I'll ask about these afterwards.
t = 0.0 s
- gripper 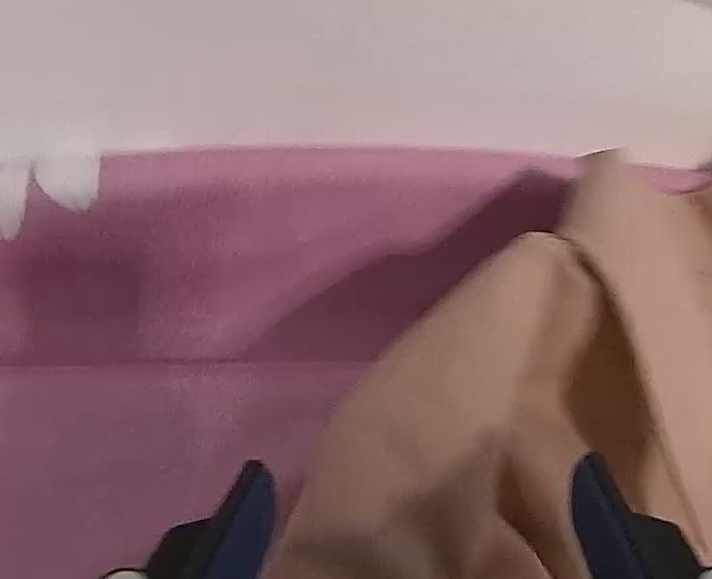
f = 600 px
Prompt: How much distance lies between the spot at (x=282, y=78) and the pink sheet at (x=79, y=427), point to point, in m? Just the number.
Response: 0.149

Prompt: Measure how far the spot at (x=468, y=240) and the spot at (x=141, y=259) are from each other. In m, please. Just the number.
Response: 0.142

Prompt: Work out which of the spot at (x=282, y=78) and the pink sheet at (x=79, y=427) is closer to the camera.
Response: pink sheet at (x=79, y=427)

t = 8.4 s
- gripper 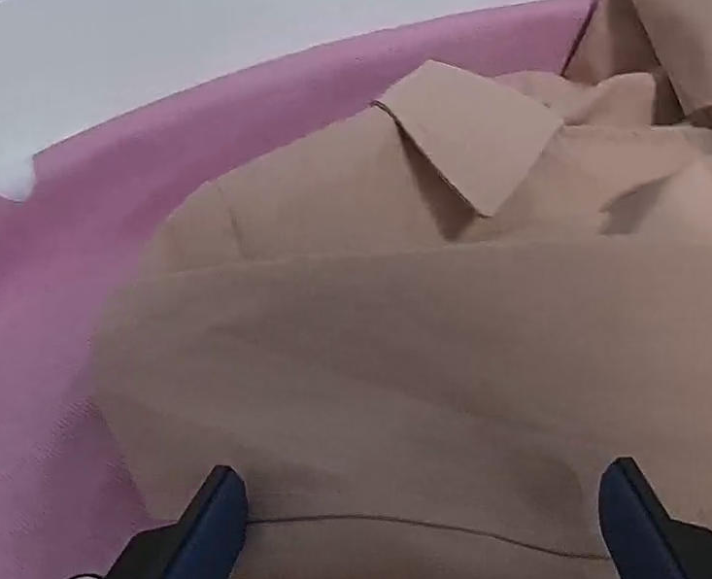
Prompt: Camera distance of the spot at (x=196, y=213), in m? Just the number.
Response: 0.204

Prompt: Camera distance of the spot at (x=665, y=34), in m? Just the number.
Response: 0.242

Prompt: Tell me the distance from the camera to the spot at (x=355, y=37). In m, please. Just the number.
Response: 0.298

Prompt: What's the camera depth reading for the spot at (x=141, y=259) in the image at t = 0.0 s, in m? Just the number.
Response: 0.247

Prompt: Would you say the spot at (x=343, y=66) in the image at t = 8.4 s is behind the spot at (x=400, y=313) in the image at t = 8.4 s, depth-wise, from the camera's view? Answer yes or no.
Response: yes

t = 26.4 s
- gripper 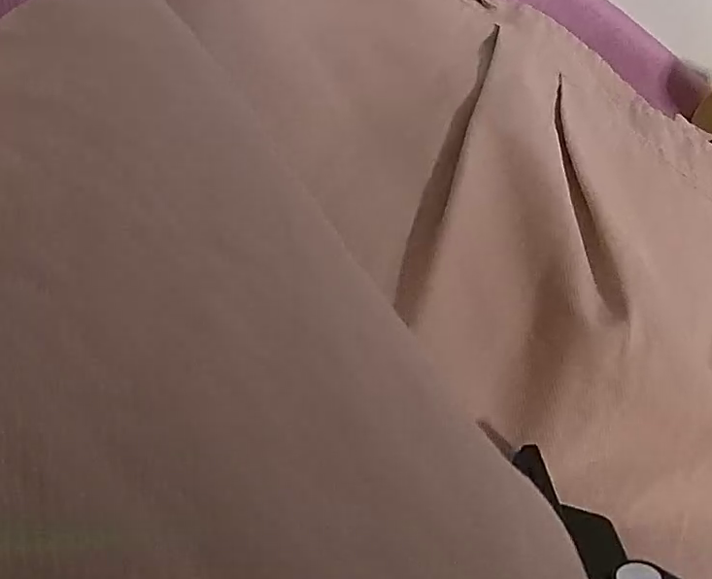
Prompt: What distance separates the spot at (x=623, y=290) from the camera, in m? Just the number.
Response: 0.145

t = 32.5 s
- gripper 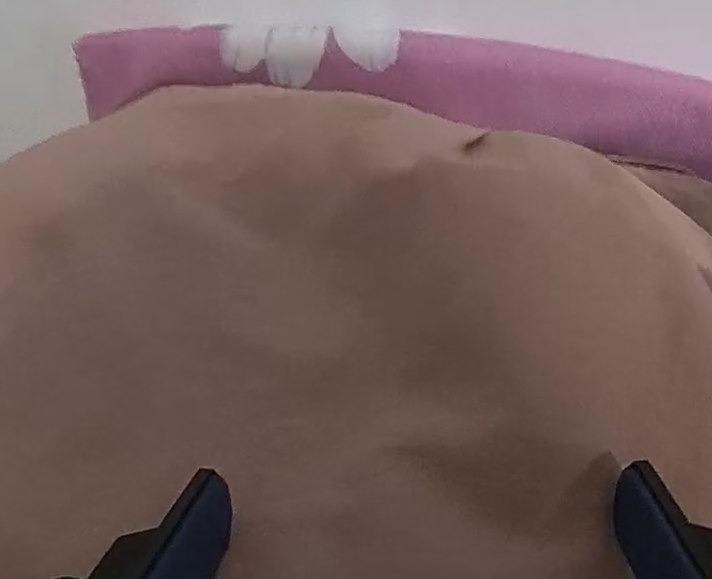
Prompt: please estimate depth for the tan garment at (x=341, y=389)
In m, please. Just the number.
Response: 0.130

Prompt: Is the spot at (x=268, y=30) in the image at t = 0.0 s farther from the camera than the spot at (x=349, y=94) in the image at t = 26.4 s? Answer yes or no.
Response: yes

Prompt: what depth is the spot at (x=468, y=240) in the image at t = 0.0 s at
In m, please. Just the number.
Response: 0.255

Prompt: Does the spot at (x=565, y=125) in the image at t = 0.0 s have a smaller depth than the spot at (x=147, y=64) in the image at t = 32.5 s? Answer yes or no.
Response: yes

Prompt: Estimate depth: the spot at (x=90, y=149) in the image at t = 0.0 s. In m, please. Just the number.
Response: 0.234

